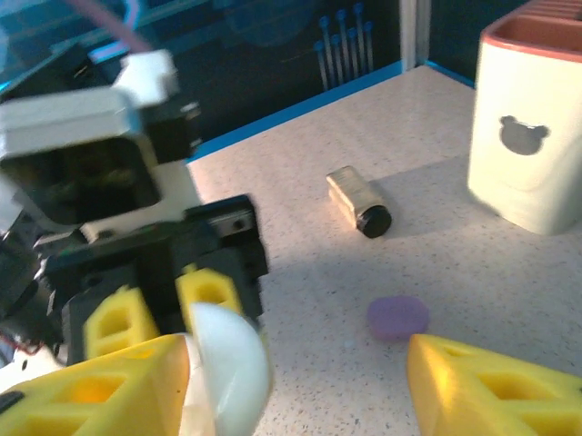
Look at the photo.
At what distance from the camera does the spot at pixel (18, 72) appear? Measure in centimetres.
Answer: I'd say 55 cm.
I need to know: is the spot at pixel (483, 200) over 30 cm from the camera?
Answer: Yep
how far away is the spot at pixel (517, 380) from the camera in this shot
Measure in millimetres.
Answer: Somewhere near 70 mm.
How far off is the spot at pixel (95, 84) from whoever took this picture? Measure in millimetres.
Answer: Roughly 183 mm from the viewpoint.
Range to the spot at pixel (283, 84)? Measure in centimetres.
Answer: Close to 72 cm.
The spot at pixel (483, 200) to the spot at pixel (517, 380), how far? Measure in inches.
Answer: Straight line: 17 in.
